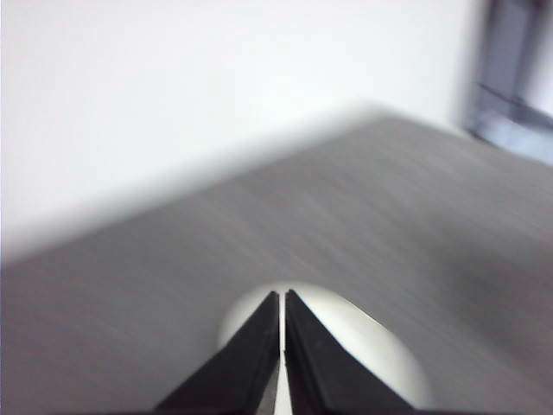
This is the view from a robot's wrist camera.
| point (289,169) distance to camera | 880 mm |
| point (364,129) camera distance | 1078 mm |
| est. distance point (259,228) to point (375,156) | 393 mm |
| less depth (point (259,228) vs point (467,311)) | point (467,311) |
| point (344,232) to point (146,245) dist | 339 mm |
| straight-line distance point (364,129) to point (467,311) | 636 mm |
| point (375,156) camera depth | 943 mm |
